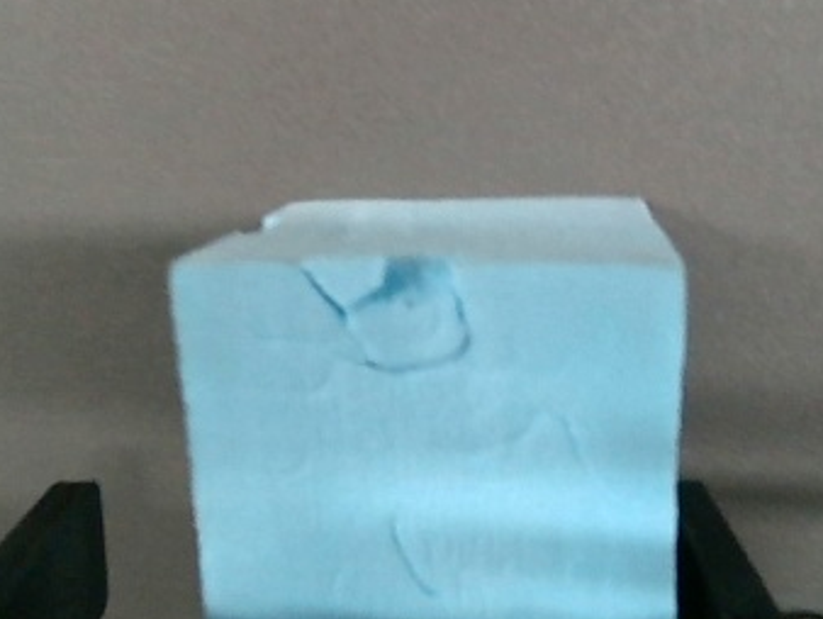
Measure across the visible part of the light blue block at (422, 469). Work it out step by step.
True size ≈ 5.6 cm
Endpoints: (193, 469), (675, 469)
Size in the image = 675 - 193 = 482 px
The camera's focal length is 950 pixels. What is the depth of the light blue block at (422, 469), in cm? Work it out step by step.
Distance from the camera = focal length × true size / size in the image = 950 × 5.6 / 482 = 11.0 cm
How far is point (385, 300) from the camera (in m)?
0.106
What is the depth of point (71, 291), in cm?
17.3
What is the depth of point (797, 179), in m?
0.156
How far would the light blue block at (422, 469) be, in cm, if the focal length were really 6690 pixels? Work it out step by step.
Distance from the camera = focal length × true size / size in the image = 6690 × 5.6 / 482 = 77.7 cm
